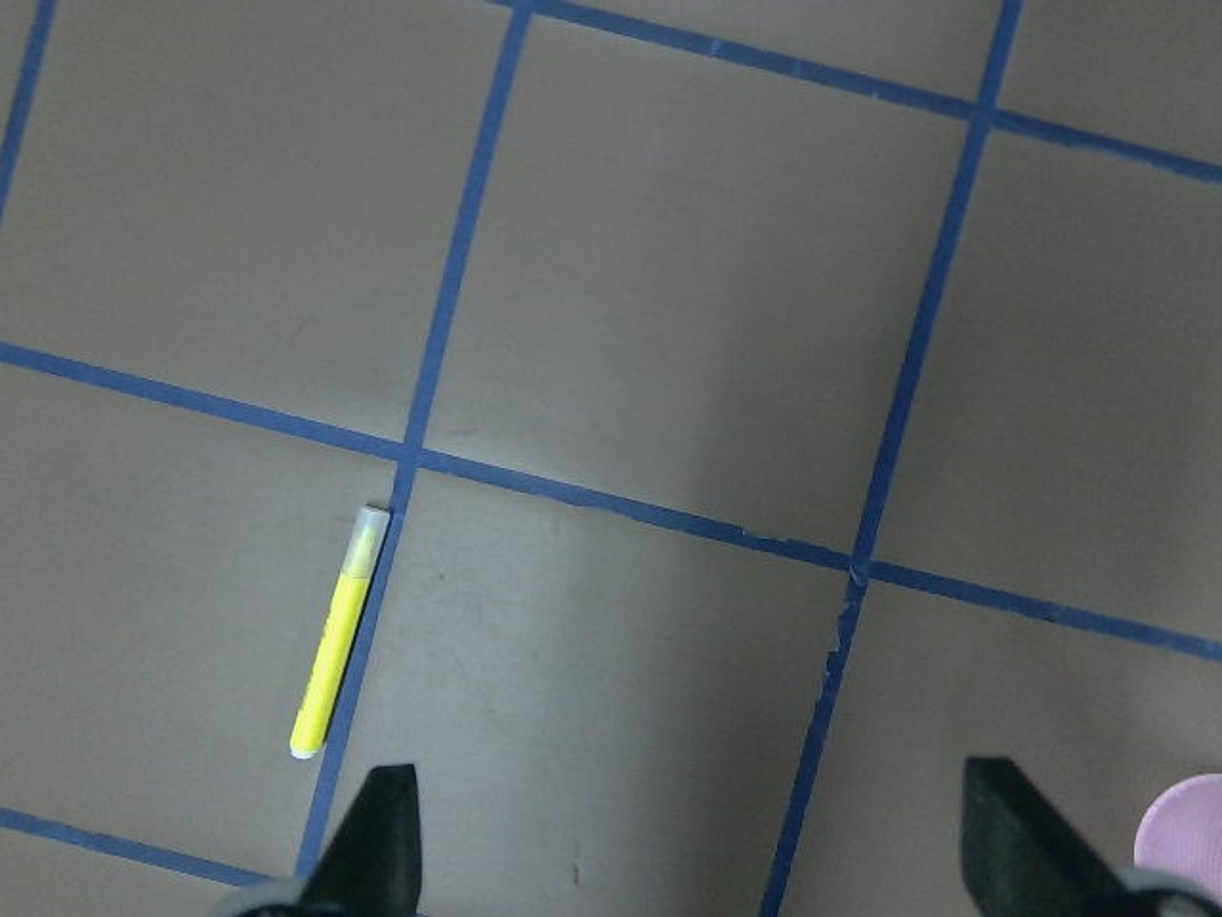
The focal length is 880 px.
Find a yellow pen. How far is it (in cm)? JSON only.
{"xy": [312, 725], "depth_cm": 44.4}
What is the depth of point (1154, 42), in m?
0.451
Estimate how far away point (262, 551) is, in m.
0.449
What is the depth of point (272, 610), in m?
0.451
